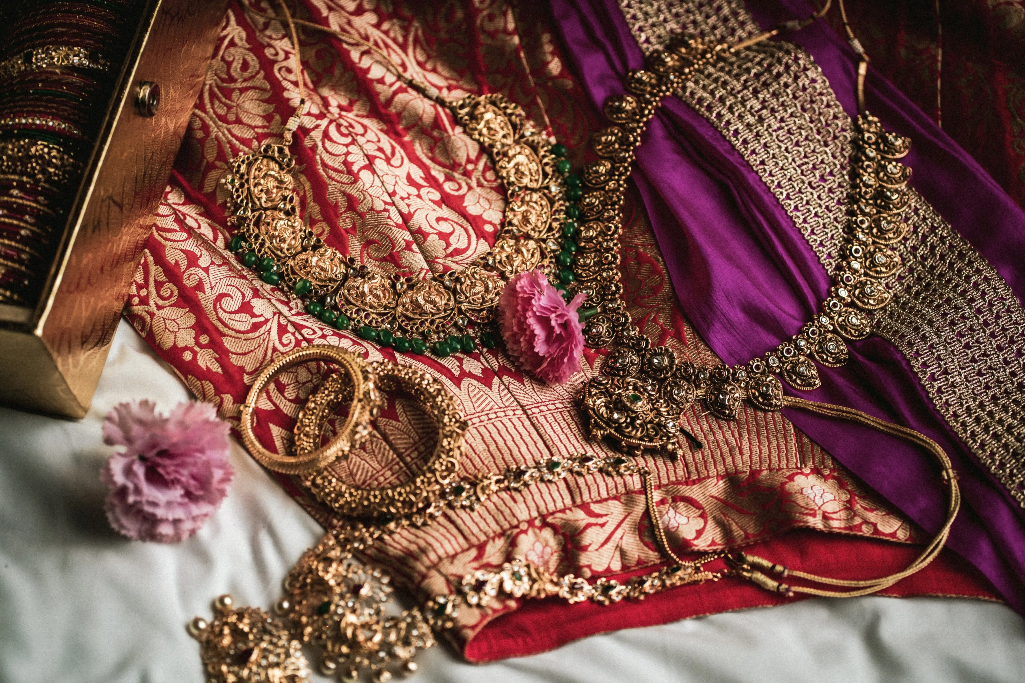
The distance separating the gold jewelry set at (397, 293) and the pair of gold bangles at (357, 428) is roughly 9 centimeters.
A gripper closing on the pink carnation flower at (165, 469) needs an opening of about 6 centimeters.
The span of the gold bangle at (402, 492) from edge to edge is 8 centimeters.
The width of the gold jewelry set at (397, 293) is 18 centimeters.
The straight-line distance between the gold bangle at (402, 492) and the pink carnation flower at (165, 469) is 10 centimeters.
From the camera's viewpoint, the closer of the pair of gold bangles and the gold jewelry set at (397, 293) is the pair of gold bangles.
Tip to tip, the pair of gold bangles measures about 10 centimeters.
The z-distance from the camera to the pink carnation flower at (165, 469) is 37 centimeters.
